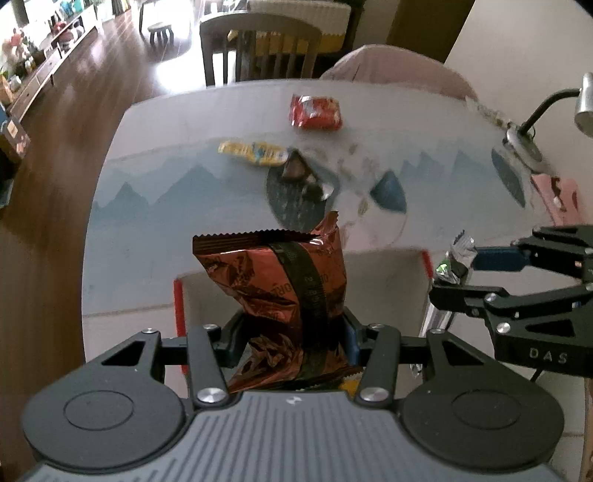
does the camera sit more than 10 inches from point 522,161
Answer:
Yes
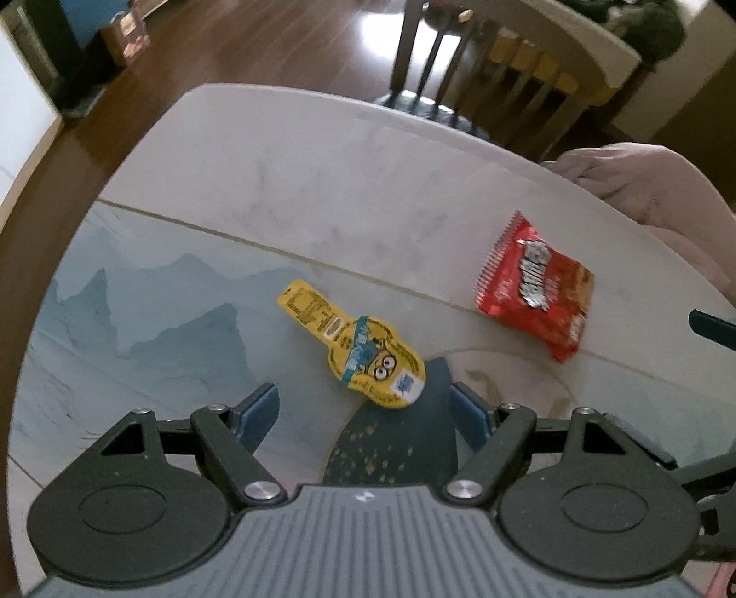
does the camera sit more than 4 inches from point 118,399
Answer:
Yes
